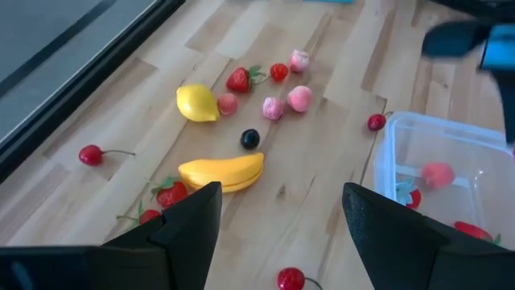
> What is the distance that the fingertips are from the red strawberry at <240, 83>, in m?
About 0.255 meters
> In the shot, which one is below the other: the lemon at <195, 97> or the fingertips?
The fingertips
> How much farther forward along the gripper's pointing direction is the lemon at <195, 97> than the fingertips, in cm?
About 21.1 centimeters
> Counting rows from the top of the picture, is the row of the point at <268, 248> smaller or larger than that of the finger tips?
Larger
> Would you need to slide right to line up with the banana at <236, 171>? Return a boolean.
False
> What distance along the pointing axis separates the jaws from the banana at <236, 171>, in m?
About 0.156 meters
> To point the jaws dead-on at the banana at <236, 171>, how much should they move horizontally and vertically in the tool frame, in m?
0.035 meters to the left, 0.064 meters down
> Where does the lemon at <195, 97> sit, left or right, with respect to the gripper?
Left
